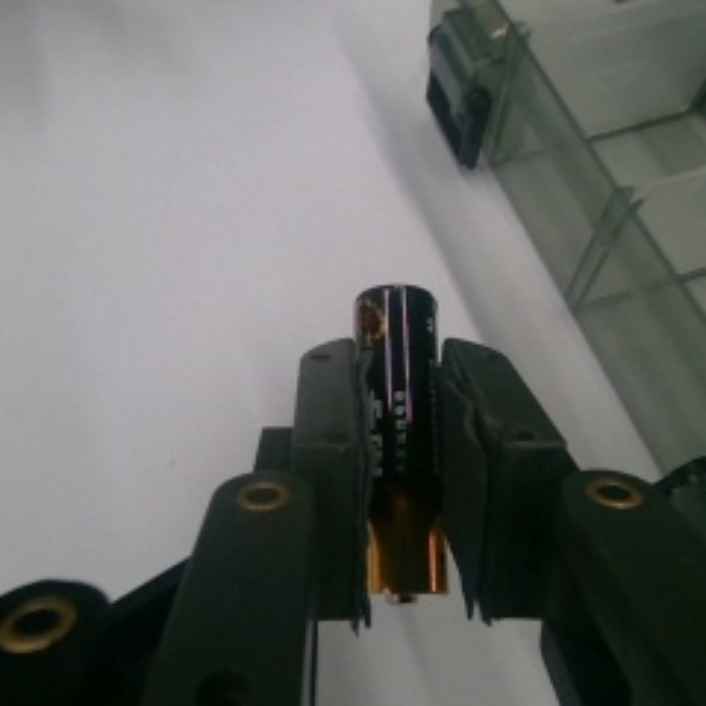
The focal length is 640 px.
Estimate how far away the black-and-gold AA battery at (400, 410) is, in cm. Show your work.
Actual size ≈ 4.9 cm
Edges: (394, 286), (409, 597)
Size in the image = √((409 - 394)² + (597 - 286)²) = 311 px
Distance = focal length × actual size / size in the image = 640 × 4.9 / 311 = 10.1 cm
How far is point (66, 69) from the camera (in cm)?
19.7
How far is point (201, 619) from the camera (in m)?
0.05
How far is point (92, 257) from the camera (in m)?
0.17
